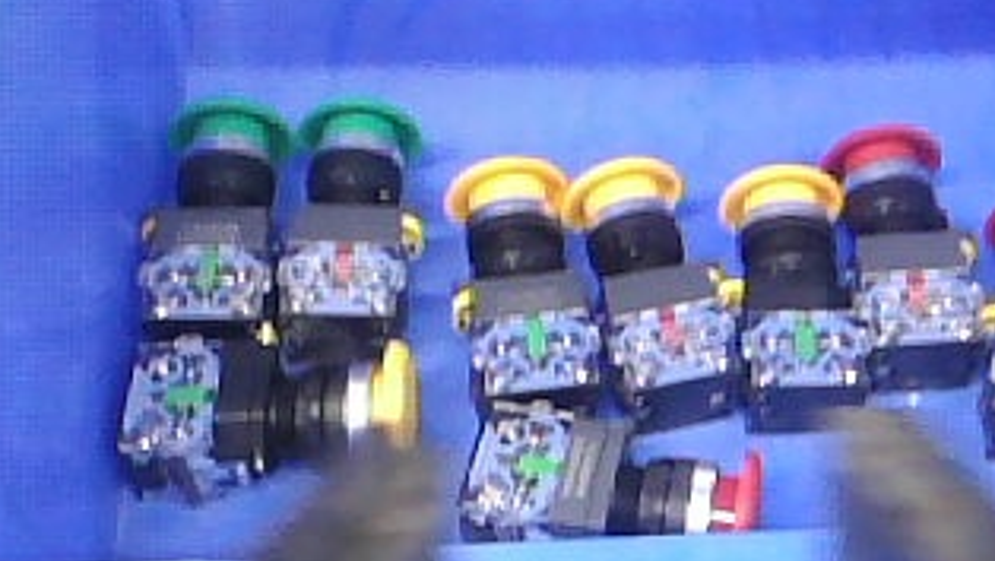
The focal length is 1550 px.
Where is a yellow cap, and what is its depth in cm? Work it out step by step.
Location: (784, 182)
Opposite edges: (722, 198), (839, 190)
Apparent size = √((839 − 722)² + (198 − 190)²) = 117 px
Physical size ≈ 3.6 cm
Distance = focal length × physical size / apparent size = 1550 × 3.6 / 117 = 47.7 cm
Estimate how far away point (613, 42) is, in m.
0.546
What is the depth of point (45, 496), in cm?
36.6
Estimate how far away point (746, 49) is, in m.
0.547
